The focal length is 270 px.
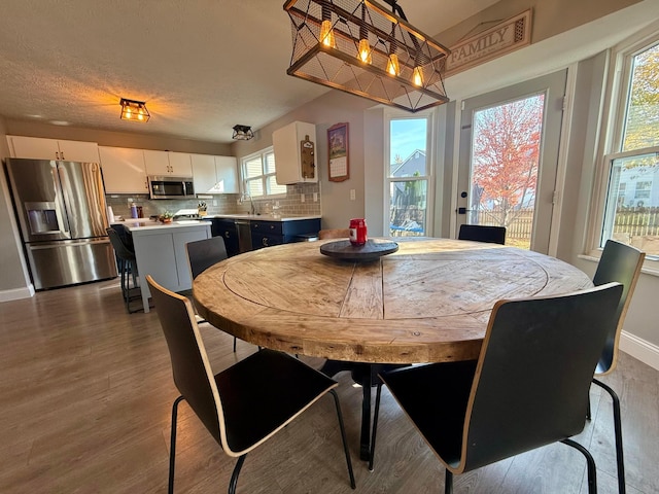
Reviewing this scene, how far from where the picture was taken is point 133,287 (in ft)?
11.8

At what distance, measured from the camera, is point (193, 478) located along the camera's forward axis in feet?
3.51

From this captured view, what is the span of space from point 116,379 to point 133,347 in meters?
0.42

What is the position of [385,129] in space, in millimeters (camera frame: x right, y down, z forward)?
(611, -1283, 2893)

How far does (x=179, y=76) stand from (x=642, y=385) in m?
4.35

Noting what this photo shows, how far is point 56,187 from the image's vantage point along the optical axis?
3.60 meters

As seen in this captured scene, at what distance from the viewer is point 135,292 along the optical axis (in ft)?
11.2

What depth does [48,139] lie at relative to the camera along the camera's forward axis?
3.79 m

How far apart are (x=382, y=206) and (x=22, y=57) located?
11.6ft

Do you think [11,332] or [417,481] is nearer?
[417,481]

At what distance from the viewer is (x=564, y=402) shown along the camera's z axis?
63 centimetres

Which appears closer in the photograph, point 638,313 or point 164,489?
point 164,489

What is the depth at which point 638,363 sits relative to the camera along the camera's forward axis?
5.52ft

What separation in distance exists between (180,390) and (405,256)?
114 centimetres

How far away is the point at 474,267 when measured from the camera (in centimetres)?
118

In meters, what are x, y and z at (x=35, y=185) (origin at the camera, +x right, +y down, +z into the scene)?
(-3.86, -0.80, 3.49)

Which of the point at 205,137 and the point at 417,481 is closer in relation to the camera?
the point at 417,481

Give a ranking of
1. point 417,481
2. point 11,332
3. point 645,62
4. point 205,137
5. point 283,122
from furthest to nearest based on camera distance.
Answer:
1. point 205,137
2. point 283,122
3. point 11,332
4. point 645,62
5. point 417,481

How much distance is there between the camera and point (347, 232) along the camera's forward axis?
225 cm

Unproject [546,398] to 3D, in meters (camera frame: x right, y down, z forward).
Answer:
(0.50, 0.35, 0.61)

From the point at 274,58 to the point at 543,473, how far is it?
3300 mm

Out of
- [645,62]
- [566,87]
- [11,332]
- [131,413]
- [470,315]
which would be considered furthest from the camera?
[11,332]

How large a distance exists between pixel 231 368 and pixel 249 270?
1.38ft
